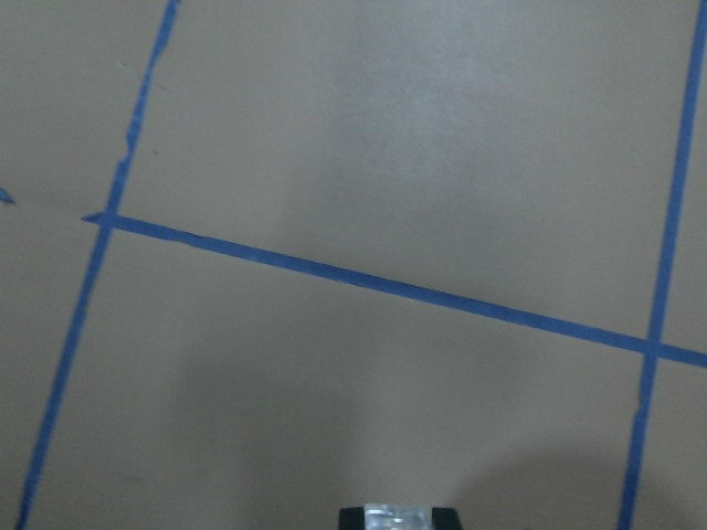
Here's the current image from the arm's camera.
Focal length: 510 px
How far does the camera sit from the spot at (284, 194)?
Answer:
Roughly 37.9 centimeters
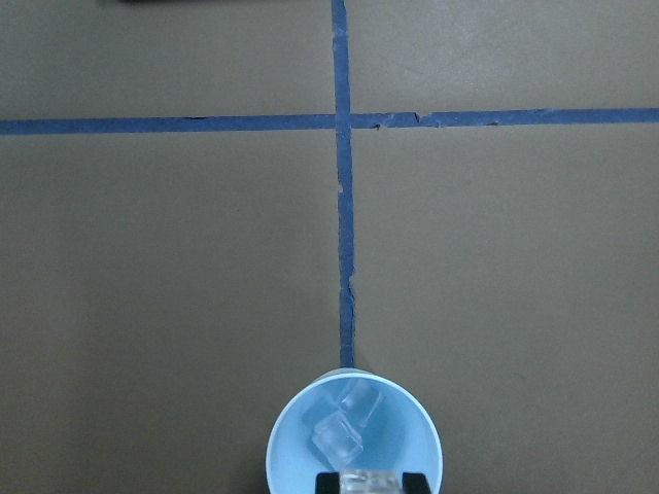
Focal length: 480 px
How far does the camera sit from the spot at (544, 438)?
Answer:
Roughly 29.1 centimeters
